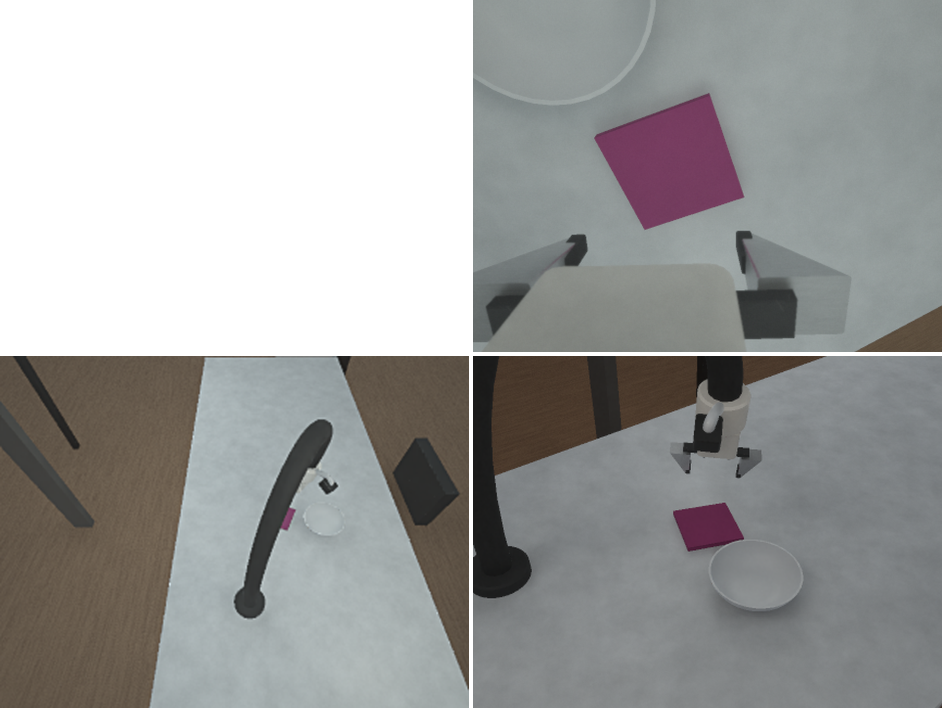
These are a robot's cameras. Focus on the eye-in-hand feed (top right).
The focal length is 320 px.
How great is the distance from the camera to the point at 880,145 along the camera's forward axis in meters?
0.28

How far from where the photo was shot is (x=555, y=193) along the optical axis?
27.1 centimetres

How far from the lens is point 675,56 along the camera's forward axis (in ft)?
0.75

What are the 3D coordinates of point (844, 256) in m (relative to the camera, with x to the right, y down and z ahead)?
(0.140, 0.083, 0.333)

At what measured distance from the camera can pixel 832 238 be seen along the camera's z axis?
1.049ft

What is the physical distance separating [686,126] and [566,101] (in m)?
0.09

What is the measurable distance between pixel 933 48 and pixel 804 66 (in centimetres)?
9.6

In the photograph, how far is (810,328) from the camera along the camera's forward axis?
0.10m

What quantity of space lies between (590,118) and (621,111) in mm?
24

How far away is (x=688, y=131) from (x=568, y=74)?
0.304 feet

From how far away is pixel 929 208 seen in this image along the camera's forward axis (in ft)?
1.02

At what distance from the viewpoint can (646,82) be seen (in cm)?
23.5

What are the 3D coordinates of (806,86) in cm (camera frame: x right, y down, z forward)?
(7.6, -6.9, 24.6)

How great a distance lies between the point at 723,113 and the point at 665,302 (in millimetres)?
197

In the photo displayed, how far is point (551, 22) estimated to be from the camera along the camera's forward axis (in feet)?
0.68

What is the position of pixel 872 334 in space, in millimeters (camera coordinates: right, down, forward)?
(202, 194, 398)

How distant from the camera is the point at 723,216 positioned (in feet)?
0.97
